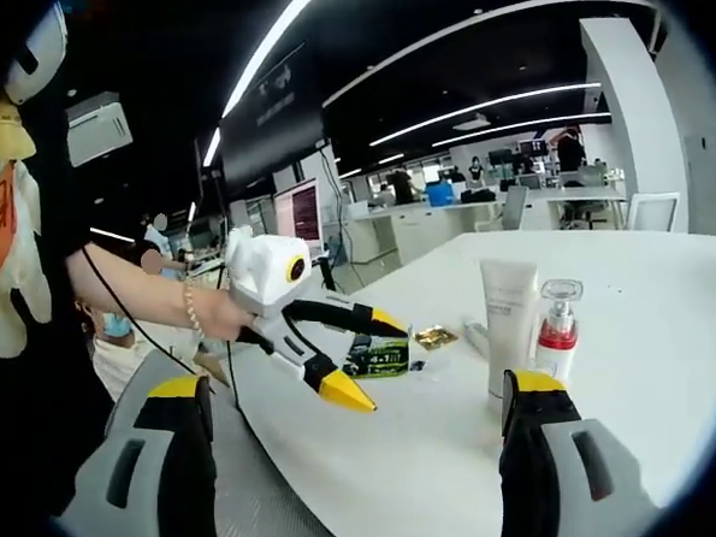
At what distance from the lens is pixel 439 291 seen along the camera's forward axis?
0.634 metres

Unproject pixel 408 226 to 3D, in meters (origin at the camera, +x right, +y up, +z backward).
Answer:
(0.620, 0.509, -3.063)

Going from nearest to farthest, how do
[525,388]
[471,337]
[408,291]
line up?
[525,388] → [471,337] → [408,291]

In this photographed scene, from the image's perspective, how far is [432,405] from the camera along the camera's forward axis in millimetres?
290

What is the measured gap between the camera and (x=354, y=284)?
126.12 inches

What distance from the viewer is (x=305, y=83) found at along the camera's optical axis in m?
0.560

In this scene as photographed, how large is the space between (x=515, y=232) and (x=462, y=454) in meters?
1.021

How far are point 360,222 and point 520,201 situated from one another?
97.95 inches

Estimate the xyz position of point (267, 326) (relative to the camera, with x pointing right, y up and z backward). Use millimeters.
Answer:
(-86, -56, -229)

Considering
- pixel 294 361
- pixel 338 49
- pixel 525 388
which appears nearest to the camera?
pixel 525 388

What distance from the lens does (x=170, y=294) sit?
9.62 inches

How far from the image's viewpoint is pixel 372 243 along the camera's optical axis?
3996mm

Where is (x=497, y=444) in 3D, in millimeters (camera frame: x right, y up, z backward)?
(151, -191, -195)

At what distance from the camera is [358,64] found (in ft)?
7.893

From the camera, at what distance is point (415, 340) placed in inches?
17.88

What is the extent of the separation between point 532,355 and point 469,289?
0.417 metres

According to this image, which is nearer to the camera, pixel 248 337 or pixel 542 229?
pixel 248 337

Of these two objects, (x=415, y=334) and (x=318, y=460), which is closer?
(x=318, y=460)

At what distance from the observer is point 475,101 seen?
367.7cm

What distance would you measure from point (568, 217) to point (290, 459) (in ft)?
12.787

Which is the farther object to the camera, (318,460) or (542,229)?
(542,229)

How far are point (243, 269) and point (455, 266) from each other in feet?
2.309

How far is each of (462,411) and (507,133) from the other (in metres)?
6.229
